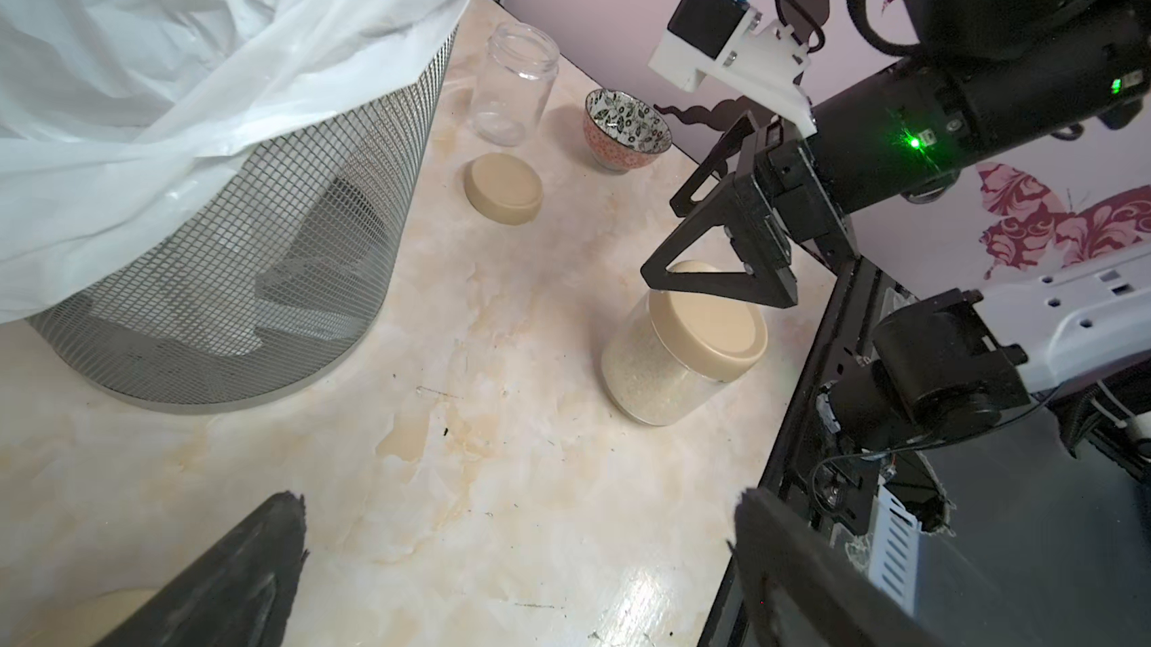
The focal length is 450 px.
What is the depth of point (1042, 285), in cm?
31.7
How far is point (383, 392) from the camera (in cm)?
31.4
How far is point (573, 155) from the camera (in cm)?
55.6
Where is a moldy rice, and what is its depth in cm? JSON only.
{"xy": [647, 371], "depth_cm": 32.8}
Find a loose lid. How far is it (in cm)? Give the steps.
Position in the image: (503, 188)
Edges: (463, 189), (542, 189)
Apparent span = 542 − 463 = 79 px
Actual span ≈ 8.3 cm
Depth = focal length × actual span ÷ apparent span = 450 × 8.3 ÷ 79 = 47.3 cm
